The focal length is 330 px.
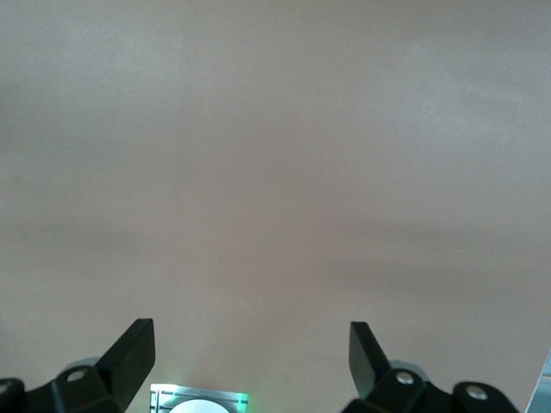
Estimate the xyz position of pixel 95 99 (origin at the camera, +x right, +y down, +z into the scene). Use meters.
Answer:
(-0.295, -0.175, 0.533)

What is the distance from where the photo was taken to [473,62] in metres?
0.524

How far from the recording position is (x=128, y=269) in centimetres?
60.5

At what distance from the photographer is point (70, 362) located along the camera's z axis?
650 mm

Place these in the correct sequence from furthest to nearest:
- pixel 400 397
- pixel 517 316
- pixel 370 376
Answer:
pixel 517 316
pixel 370 376
pixel 400 397

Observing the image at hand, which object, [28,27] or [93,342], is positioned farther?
[93,342]

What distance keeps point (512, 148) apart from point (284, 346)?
1.770 ft

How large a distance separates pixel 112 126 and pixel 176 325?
0.378 metres

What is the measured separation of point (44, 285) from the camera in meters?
0.610

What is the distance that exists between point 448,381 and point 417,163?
1.488ft

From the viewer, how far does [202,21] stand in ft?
1.664

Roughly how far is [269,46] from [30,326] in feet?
2.210

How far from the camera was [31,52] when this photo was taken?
20.32 inches

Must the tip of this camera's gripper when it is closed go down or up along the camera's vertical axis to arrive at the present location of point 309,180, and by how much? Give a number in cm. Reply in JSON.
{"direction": "up", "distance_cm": 10.7}

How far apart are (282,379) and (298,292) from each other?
0.632 ft

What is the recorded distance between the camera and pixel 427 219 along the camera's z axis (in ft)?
1.921

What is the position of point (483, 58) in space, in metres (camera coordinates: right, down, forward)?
(0.326, -0.236, 0.523)

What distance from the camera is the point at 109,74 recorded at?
0.525 m

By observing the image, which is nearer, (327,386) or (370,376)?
(370,376)

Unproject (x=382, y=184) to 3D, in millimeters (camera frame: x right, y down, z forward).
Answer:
(180, -40, 570)

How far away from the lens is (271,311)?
62.6cm

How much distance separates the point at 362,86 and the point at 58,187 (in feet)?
1.767

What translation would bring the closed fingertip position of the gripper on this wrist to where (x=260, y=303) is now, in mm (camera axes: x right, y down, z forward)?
(-21, 119, 458)

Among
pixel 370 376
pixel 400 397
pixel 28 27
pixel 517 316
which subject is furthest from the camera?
pixel 517 316

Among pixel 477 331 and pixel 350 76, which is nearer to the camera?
pixel 350 76

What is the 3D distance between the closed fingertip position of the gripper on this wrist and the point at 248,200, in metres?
0.419

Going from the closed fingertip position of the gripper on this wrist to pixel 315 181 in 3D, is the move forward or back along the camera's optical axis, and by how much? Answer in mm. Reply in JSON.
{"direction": "forward", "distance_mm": 404}
